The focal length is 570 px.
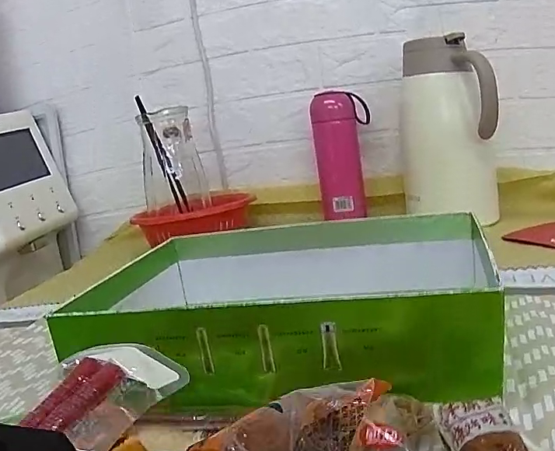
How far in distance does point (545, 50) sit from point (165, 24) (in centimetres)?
58.9

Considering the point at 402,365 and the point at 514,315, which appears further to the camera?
the point at 514,315

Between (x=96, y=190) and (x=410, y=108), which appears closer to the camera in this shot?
(x=410, y=108)

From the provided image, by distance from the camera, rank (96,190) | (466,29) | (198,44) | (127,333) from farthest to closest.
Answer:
(96,190) > (198,44) > (466,29) > (127,333)

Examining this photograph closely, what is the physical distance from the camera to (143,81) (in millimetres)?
937

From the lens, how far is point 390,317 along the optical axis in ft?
0.96

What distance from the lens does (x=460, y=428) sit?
0.24 meters

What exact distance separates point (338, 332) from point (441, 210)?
48.8 cm

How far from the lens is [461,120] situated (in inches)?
28.34

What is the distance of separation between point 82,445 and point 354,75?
2.484ft

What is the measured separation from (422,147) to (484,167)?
87mm

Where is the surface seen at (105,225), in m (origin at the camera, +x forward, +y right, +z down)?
(1.009, -0.306, -0.006)

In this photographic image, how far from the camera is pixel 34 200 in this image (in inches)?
35.03

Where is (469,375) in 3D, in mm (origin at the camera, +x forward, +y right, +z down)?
(289, 103, 77)

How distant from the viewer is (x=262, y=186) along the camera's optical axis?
3.037 feet

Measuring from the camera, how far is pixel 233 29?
885 millimetres

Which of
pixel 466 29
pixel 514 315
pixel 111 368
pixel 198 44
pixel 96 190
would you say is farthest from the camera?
pixel 96 190

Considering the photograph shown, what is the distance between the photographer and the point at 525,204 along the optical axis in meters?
0.79

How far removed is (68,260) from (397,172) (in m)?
0.60

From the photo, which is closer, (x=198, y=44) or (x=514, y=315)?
(x=514, y=315)

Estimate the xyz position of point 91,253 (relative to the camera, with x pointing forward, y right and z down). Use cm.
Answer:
(92.9, -30.7, 4.0)

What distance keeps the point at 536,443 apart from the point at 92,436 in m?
0.21

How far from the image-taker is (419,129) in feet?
2.46
